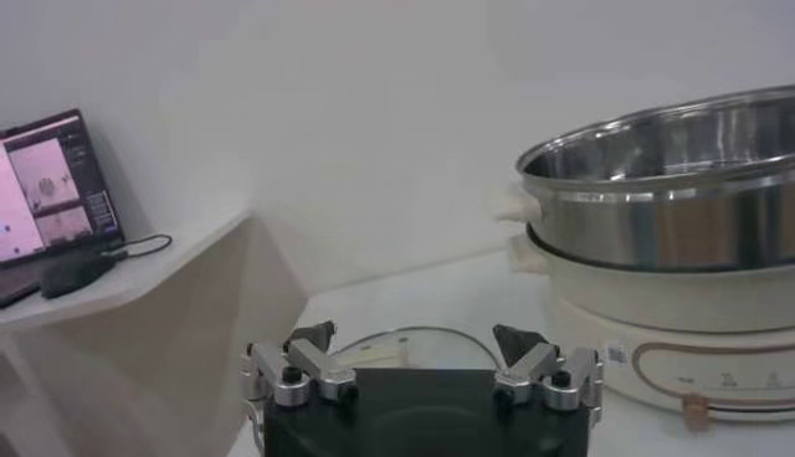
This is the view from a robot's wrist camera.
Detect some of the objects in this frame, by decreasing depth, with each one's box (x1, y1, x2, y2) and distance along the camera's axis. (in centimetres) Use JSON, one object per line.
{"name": "laptop", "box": [0, 109, 123, 309], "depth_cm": 77.8}
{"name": "black computer mouse", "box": [40, 252, 119, 298], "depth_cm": 54.7}
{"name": "white electric cooker", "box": [496, 86, 795, 423], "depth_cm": 29.3}
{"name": "stainless steel steamer pot", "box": [517, 86, 795, 272], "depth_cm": 26.7}

